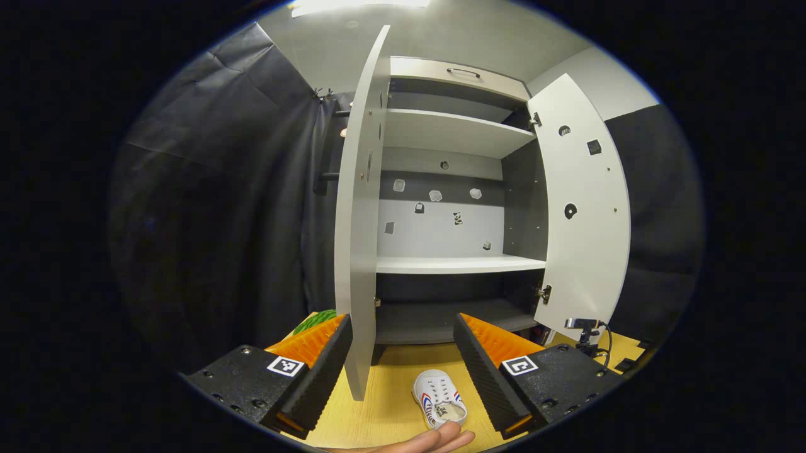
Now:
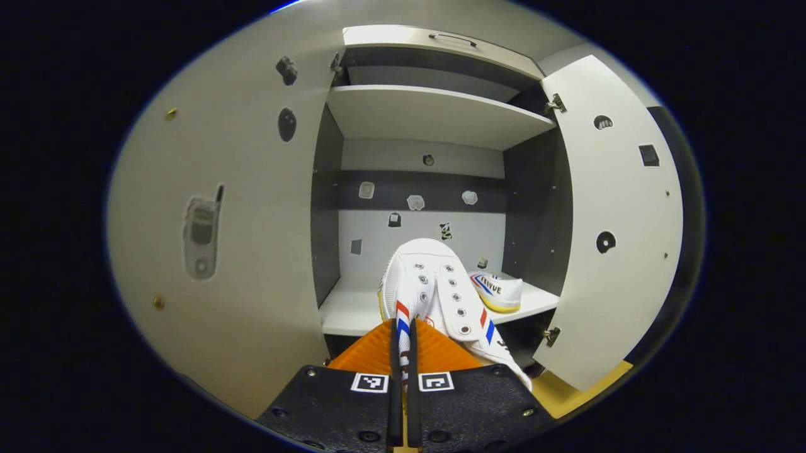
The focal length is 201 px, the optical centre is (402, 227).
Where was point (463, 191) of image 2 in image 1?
[470, 188]
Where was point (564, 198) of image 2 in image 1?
[542, 188]
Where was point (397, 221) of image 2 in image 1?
[421, 209]
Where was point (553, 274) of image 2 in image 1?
[539, 244]
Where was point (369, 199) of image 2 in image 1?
[401, 192]
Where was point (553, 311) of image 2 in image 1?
[542, 271]
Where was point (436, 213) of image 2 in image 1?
[451, 204]
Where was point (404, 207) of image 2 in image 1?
[427, 199]
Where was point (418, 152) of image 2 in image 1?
[437, 159]
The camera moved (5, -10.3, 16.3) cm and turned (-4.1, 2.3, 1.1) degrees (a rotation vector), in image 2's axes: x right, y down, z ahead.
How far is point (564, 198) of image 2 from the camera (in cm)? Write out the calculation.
Match in image 1: (542, 188)
Lens distortion: too large to triangulate
Estimated depth ~ 30.8 cm
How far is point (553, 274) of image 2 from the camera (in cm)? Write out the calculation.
Match in image 1: (539, 244)
Lens distortion: too large to triangulate
Estimated depth ~ 33.5 cm
